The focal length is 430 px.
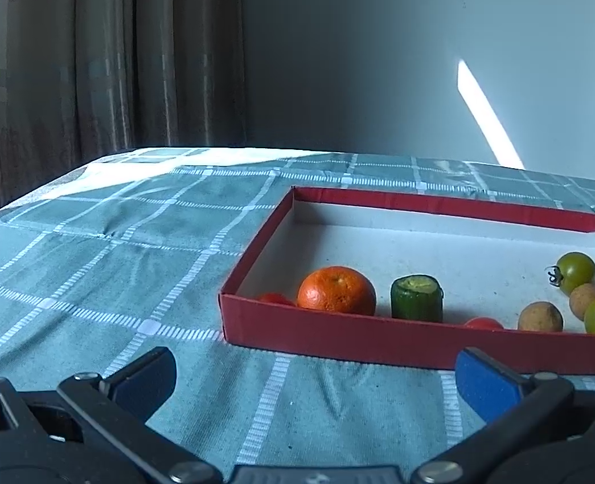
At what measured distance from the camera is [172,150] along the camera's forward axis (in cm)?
69.2

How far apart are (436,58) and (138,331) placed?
1077mm

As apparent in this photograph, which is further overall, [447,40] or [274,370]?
[447,40]

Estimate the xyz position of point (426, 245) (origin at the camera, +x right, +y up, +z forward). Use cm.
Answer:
(10.8, -0.3, 34.6)

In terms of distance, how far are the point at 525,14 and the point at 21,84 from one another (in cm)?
120.9

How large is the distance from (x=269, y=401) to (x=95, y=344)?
0.374 ft

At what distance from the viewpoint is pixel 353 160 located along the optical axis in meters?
0.616

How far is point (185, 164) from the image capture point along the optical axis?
23.70 inches

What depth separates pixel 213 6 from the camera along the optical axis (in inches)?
44.36

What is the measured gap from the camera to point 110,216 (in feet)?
1.338

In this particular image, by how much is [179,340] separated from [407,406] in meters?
0.134

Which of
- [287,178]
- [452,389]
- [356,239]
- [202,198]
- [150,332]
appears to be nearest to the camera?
[452,389]

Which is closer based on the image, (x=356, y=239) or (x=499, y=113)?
(x=356, y=239)

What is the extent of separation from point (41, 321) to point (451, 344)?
0.837ft

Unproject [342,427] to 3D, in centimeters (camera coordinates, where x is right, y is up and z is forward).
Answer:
(2.0, -8.5, 18.1)

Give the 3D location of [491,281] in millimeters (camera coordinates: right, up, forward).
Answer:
(144, -29, 292)

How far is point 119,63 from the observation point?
858 mm

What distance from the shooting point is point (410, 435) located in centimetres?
17.5

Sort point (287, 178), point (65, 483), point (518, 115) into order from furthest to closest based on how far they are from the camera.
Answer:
1. point (518, 115)
2. point (287, 178)
3. point (65, 483)

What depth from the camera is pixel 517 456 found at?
0.059 m

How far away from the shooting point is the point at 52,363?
8.31 inches

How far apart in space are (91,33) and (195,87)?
0.439 metres
